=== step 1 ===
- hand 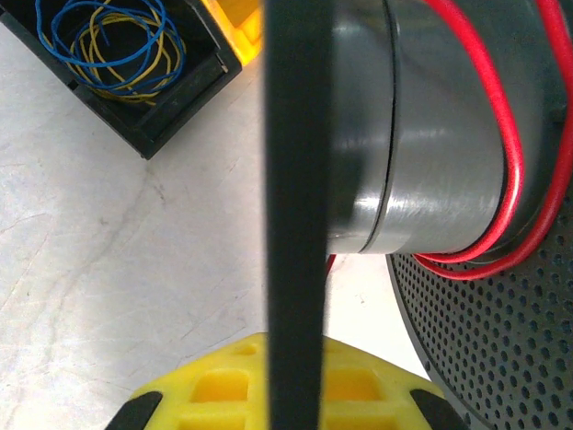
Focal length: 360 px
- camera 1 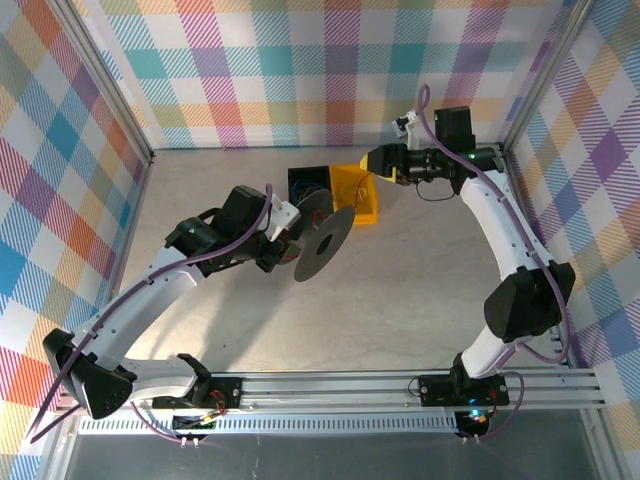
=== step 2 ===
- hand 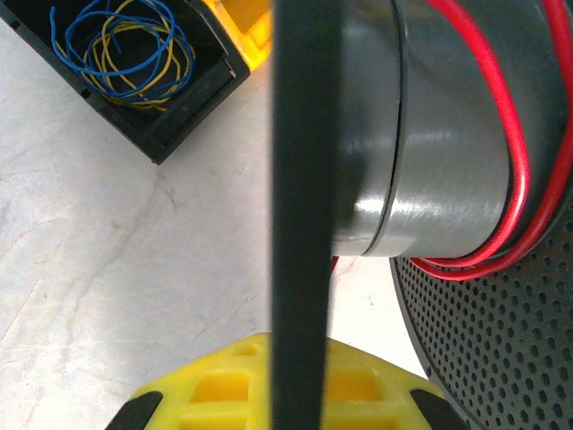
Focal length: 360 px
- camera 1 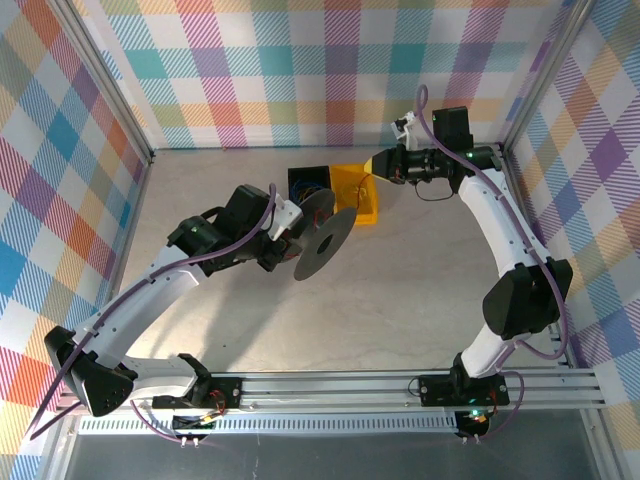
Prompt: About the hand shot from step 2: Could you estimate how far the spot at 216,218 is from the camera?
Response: The camera is 333mm from the spot at 216,218.

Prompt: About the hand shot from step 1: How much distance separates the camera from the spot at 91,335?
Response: 308mm, roughly.

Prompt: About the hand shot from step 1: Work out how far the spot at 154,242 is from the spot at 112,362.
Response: roughly 107mm

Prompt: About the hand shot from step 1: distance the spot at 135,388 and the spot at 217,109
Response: Around 260mm.

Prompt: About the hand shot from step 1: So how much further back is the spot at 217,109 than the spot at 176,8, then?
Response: It's 47mm deeper.

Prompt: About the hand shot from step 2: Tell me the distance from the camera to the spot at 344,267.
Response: 323mm.

